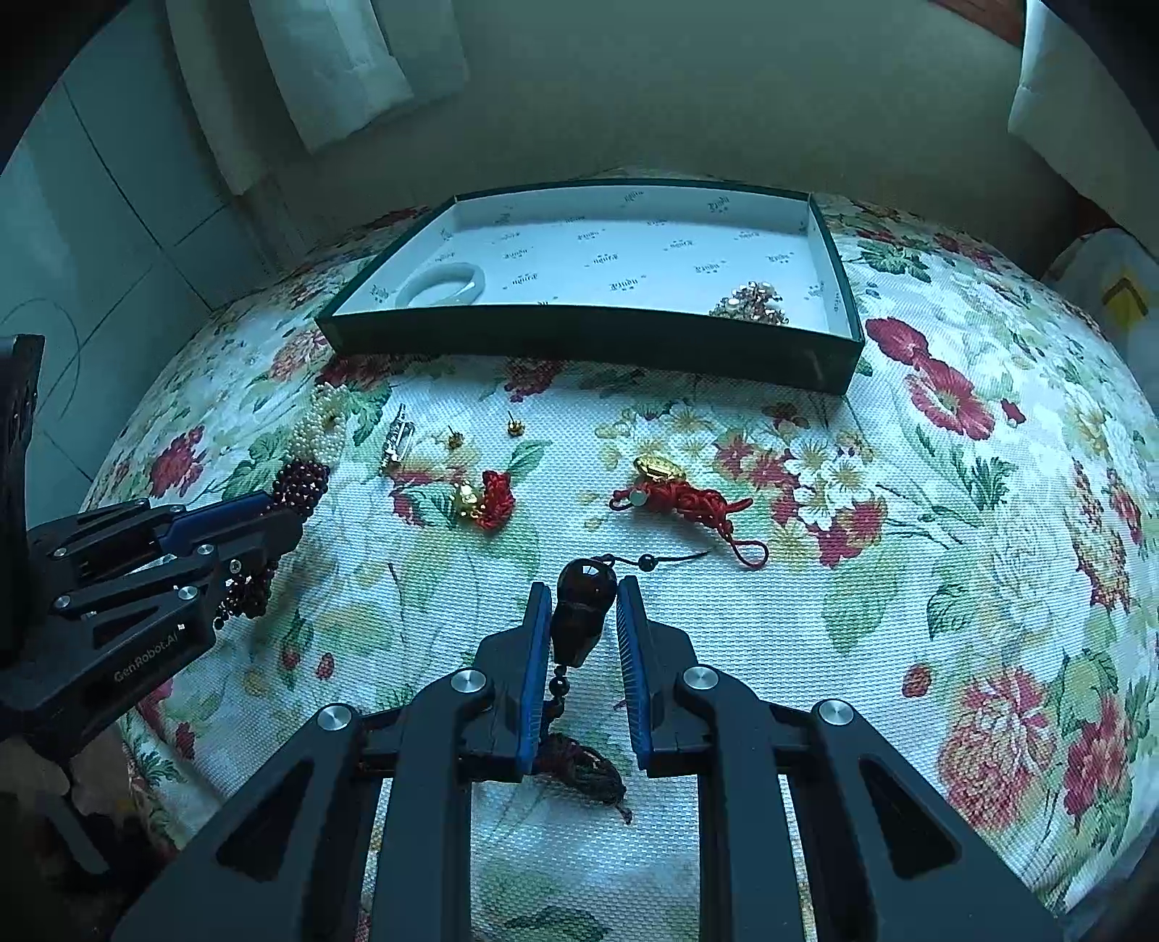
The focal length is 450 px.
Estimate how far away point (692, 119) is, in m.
0.423
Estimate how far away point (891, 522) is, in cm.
15.4
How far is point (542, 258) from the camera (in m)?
0.309
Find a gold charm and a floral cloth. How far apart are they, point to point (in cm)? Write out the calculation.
Gold charm: at (658, 469), depth ~ 17.6 cm
Floral cloth: at (955, 521), depth ~ 14.7 cm
Offset across the image ~ 13.8 cm
Depth offset = 17.6 - 14.7 = 2.9 cm
Total distance = sqrt(offset across the image**2 + depth offset**2) = sqrt(13.8**2 + 2.9**2) = 14.1 cm
